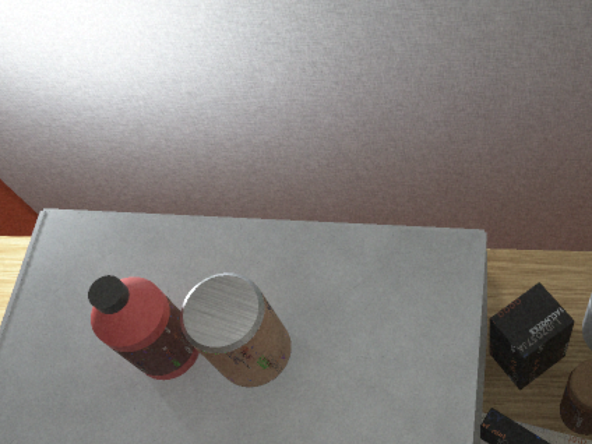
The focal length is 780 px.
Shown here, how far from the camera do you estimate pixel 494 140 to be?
4.128 feet

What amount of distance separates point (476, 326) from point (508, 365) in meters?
0.241

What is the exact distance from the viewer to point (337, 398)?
733mm

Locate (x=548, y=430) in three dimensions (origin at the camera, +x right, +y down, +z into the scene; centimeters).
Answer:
(31.5, 26.3, 94.0)

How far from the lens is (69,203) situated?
5.552ft

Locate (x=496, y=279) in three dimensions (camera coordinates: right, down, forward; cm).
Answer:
(27.6, 8.0, 105.1)

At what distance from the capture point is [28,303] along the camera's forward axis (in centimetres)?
85.8

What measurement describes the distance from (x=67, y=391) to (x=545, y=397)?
1.856 ft

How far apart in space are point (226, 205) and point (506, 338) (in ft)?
2.739

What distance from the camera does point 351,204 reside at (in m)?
1.524

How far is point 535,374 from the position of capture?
956mm

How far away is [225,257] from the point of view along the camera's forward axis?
0.833 metres

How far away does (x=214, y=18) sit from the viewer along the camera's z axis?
1.110 meters
